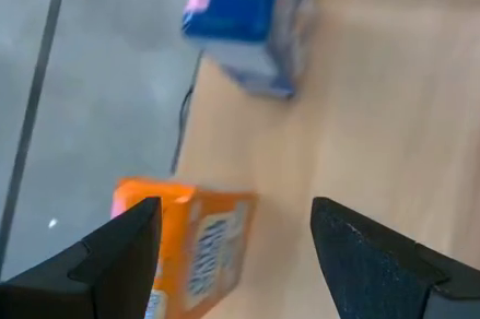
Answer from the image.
Input: How far would the fingers have to move in a straight line to touch the orange cereal box located at (208, 214)? Tell me briefly.
Output: About 6.5 centimetres from the orange cereal box located at (208, 214).
